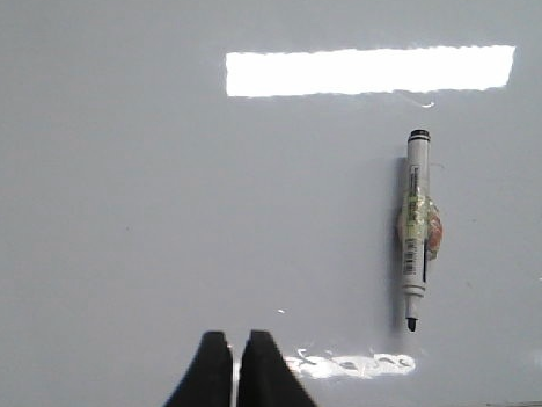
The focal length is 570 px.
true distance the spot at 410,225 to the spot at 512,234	0.08 m
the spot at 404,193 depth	0.41 m
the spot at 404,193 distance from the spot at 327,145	0.06 m
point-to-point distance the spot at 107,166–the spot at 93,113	0.04 m
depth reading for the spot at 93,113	0.40 m
